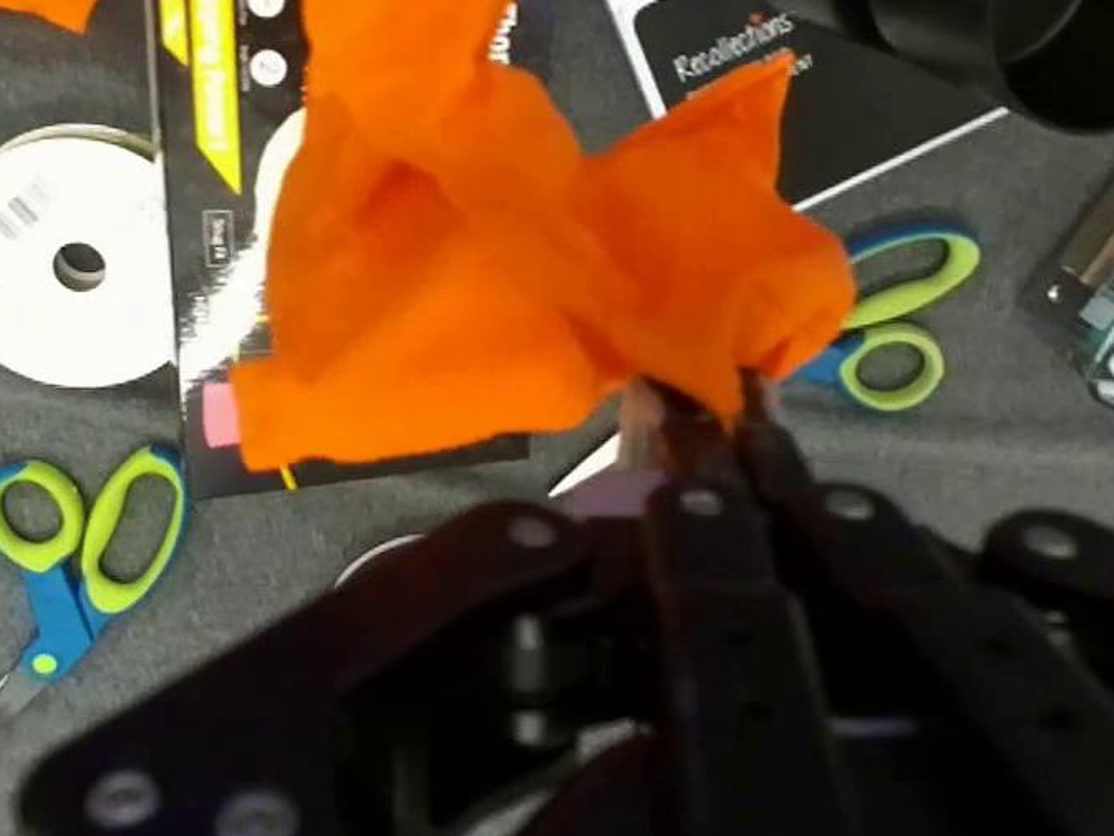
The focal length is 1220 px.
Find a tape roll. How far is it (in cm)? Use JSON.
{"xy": [55, 236], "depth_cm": 45.2}
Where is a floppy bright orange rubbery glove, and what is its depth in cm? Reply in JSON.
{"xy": [513, 306], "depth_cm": 16.1}
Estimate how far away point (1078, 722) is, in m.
0.09
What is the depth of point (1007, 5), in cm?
42.9
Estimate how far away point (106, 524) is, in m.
0.52
